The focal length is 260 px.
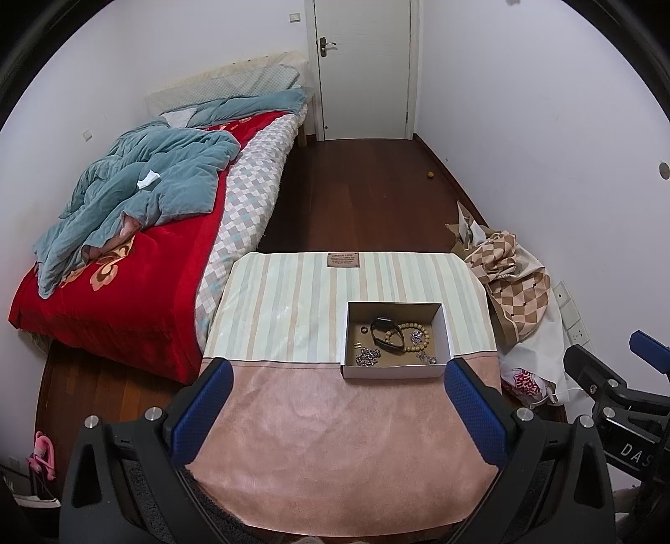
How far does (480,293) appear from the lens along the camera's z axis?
526 mm

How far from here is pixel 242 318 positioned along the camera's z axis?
1.701ft

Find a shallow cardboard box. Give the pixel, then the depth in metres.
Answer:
(396,339), 0.478 metres

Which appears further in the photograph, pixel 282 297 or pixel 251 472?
pixel 282 297

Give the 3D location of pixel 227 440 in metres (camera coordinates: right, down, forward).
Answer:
(-0.195, 0.276, 0.362)

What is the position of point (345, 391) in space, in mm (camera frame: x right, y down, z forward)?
(15, 188, 422)

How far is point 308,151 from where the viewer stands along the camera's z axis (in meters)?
2.051

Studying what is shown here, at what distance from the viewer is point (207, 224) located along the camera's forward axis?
2.130ft

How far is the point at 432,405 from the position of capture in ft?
1.293

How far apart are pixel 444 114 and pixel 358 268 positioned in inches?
65.11

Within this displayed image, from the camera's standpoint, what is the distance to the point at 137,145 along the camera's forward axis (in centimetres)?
78.9

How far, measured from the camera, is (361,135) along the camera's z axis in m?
2.197

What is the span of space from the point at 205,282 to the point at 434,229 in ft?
4.031

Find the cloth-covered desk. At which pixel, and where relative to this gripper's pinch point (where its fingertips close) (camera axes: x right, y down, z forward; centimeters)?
(335, 440), offset (-0.3, 22.3, 23.8)

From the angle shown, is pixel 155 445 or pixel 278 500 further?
pixel 278 500

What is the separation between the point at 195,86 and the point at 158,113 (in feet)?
1.568

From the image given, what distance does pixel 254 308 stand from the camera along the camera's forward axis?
53.3 cm

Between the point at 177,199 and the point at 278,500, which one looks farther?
the point at 177,199

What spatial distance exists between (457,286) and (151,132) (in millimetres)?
1426
